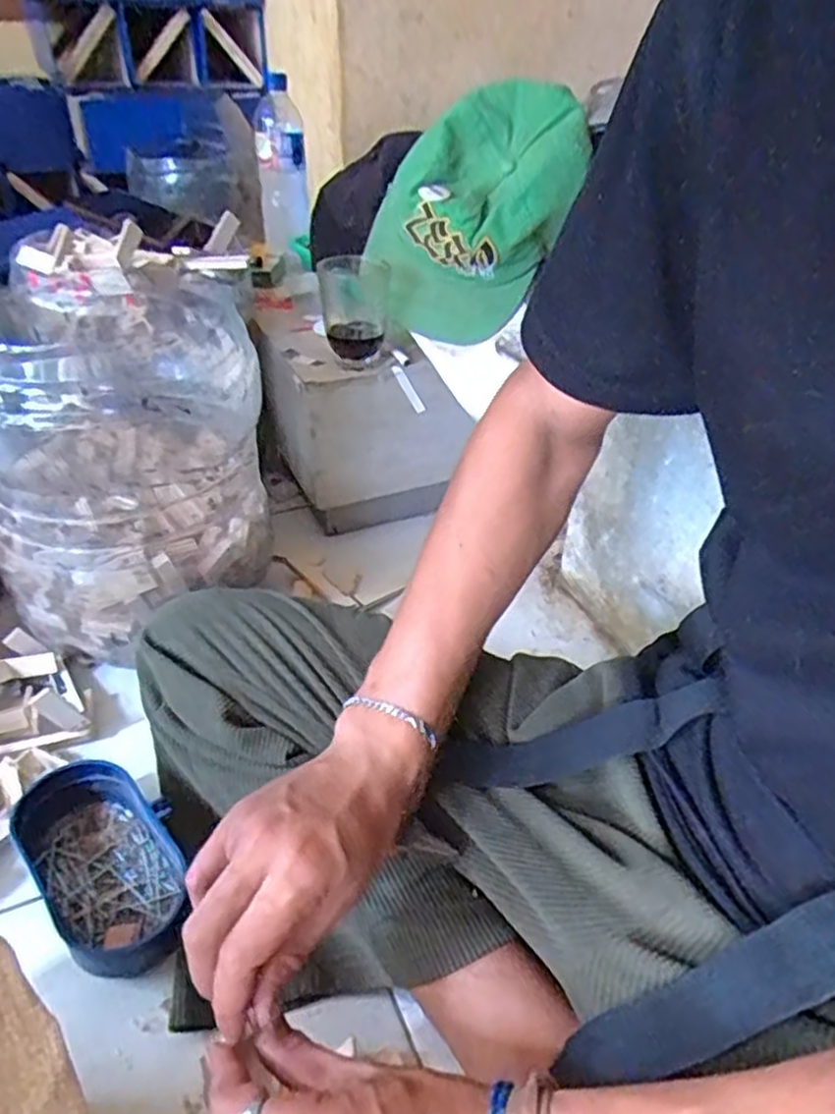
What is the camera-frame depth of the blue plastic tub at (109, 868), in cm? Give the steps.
Opposite edges: (57, 768), (154, 968)
Real span parallel to the image plane ≈ 15.6 cm
Span in pixels = sqrt((154 - 57)^2 + (968 - 768)^2) = 222 px
Focal length ≈ 730 px
Distance = focal length * real span / span in pixels = 730 * 15.6 / 222 = 51.3 cm
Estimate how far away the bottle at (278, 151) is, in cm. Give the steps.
Opposite edges: (273, 70), (289, 252)
Real span parallel to the image plane ≈ 26.4 cm
Span in pixels = sqrt((289 - 273)^2 + (252 - 70)^2) = 183 px
Distance = focal length * real span / span in pixels = 730 * 26.4 / 183 = 105.3 cm
